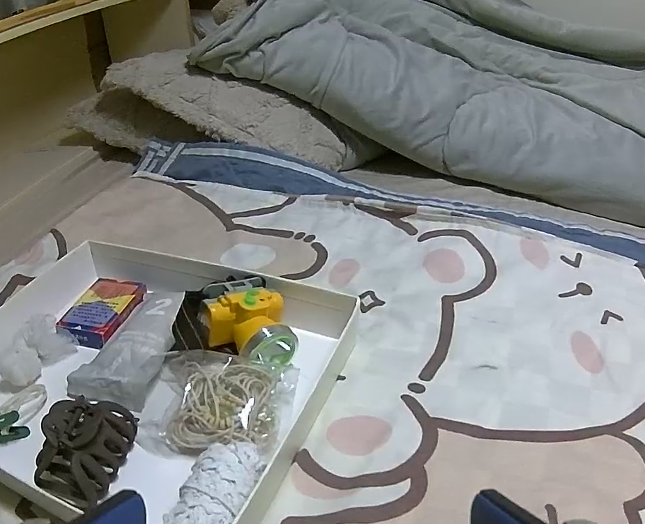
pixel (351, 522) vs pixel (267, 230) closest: Pixel (351, 522)
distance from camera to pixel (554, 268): 50.6 centimeters
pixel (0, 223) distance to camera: 69.0 centimeters
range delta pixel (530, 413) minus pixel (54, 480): 8.0 centimeters
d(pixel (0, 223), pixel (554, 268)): 75.7 centimeters
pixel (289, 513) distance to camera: 31.0 centimeters
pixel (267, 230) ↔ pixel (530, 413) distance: 36.8 centimeters
